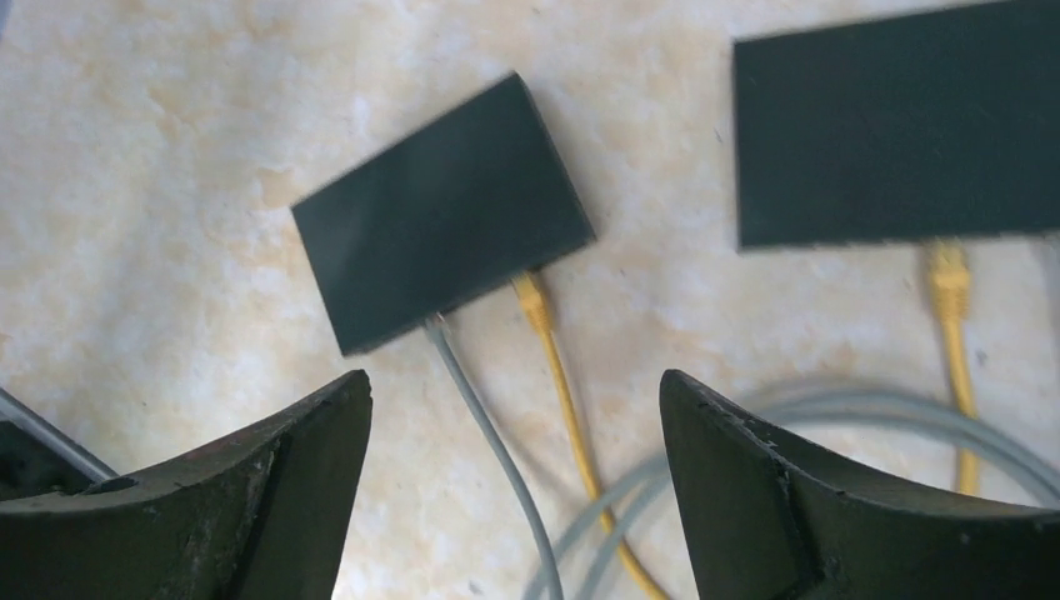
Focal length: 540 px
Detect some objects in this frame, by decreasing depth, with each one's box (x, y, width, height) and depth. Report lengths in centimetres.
gray cable: [425, 319, 139, 281]; 31.2 cm
black rectangular box: [292, 75, 302, 280]; 28.9 cm
yellow ethernet cable: [514, 272, 155, 328]; 28.5 cm
gray cable: [575, 472, 96, 128]; 28.1 cm
gray cable: [556, 389, 504, 209]; 25.4 cm
yellow ethernet cable: [929, 241, 50, 254]; 23.2 cm
black rectangular box: [734, 0, 326, 248]; 22.5 cm

